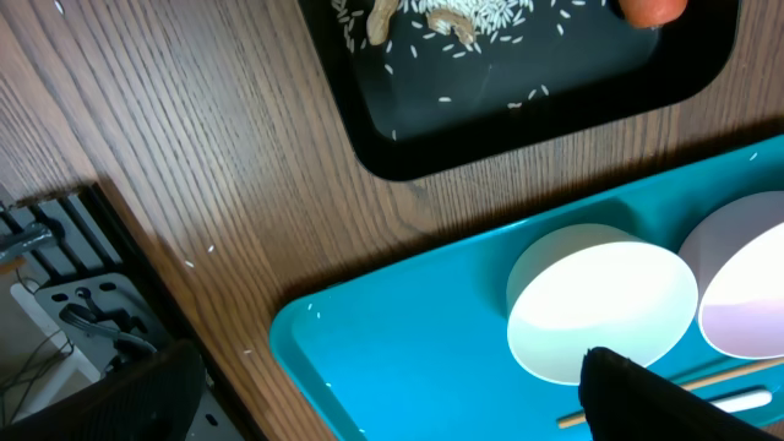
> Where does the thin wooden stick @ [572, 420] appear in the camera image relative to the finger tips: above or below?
below
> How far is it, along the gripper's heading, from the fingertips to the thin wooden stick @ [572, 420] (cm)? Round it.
18 centimeters
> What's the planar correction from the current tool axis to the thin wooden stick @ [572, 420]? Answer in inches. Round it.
7 inches to the right and 10 inches down
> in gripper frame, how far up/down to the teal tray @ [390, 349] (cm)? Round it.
17 centimeters down
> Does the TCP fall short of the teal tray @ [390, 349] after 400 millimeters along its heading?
no
